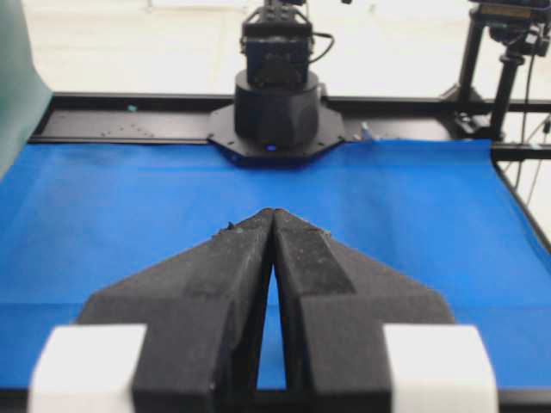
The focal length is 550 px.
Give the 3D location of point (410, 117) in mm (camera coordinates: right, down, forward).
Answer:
(240, -143, 916)

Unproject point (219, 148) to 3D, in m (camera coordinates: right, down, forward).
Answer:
(-0.067, -0.078, 0.785)

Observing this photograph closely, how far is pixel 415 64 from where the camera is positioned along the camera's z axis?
271.4 centimetres

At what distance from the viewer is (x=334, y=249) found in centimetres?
11.9

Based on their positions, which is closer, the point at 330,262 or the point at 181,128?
the point at 330,262

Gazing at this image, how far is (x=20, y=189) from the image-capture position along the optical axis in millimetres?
717

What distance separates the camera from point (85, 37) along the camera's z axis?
3175 millimetres

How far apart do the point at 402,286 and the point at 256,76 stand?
69.5 centimetres

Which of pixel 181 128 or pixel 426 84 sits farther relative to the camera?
pixel 426 84

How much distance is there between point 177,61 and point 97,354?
2.908 meters

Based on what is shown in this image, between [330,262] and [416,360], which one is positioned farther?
[330,262]

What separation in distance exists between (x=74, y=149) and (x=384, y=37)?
2596mm

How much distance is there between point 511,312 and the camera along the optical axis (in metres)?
0.539

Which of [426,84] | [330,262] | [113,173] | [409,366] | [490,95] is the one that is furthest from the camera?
[426,84]

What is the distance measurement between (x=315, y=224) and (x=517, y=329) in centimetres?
24.6

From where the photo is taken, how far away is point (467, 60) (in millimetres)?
896

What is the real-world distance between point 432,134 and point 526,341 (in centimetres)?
42.8

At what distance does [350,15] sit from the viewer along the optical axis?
3.435m

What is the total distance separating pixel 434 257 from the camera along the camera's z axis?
2.003 ft

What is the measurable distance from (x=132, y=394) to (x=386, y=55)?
293.3 cm

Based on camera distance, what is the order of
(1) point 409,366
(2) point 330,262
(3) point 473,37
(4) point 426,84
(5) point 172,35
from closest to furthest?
(1) point 409,366, (2) point 330,262, (3) point 473,37, (4) point 426,84, (5) point 172,35

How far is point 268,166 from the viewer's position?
765 mm

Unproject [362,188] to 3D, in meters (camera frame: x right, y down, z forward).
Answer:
(0.126, -0.018, 0.723)
